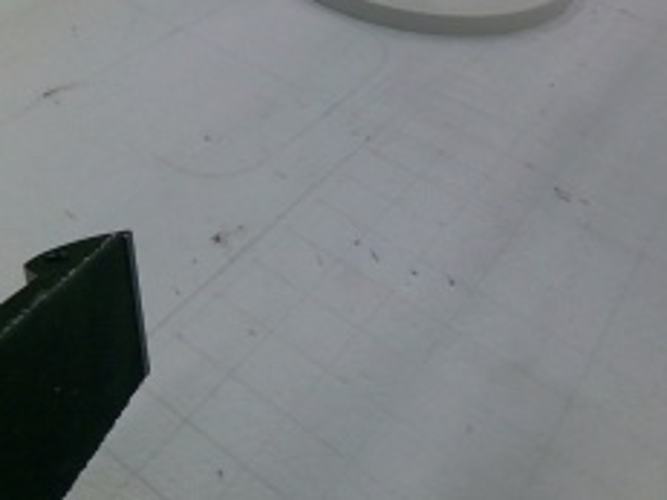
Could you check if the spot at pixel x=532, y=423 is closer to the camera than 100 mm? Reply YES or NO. NO
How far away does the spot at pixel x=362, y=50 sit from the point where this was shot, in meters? Somewhere near 0.332 m.
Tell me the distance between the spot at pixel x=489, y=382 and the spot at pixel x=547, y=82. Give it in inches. The distance is about 7.4 in.
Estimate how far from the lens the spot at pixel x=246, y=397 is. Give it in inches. About 8.0 in.
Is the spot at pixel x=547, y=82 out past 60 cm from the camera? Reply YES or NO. NO
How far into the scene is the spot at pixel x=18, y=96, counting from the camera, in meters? Looks like 0.291 m.
